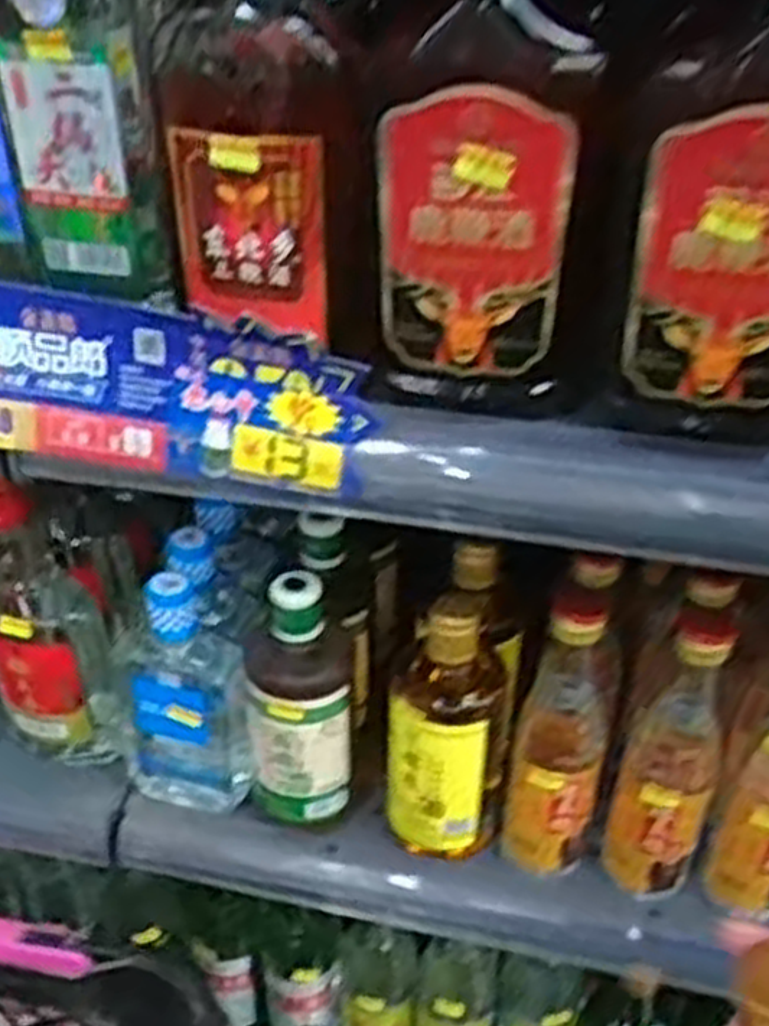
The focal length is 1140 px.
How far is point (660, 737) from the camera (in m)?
0.641
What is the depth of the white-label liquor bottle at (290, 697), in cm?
72.0
